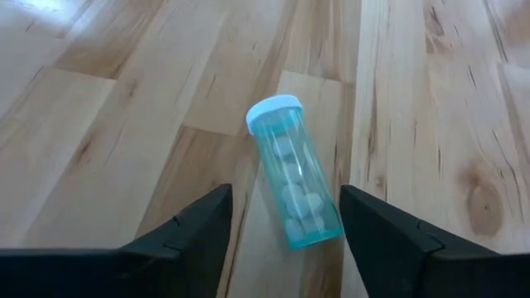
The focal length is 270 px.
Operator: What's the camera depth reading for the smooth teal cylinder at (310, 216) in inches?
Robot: 4.3 inches
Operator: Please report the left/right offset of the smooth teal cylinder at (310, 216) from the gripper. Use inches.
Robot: right by 0.3 inches
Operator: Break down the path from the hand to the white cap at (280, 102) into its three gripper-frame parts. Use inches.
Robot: left by 0.2 inches; up by 1.4 inches; forward by 0.8 inches
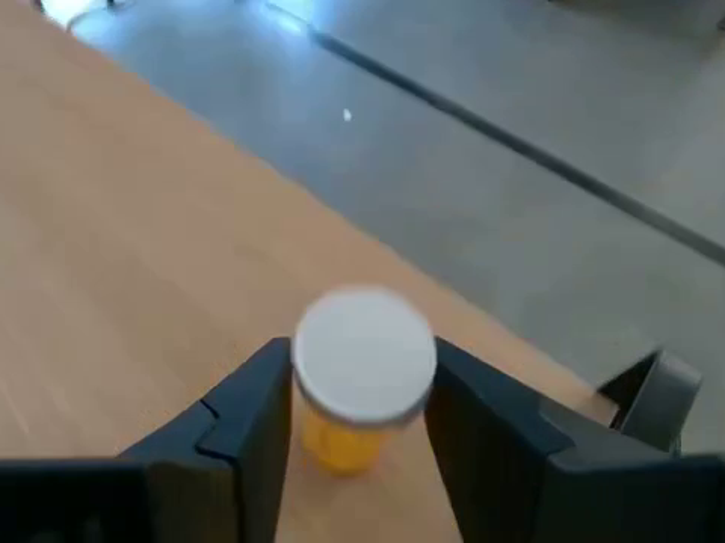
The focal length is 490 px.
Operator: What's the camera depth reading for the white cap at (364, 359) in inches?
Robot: 3.4 inches
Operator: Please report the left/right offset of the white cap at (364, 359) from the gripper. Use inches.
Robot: left by 0.1 inches
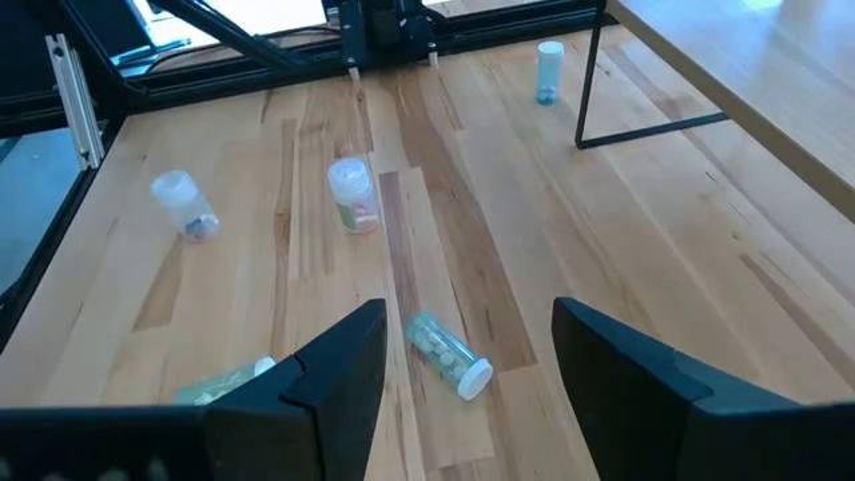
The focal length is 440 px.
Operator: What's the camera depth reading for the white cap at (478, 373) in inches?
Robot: 10.7 inches
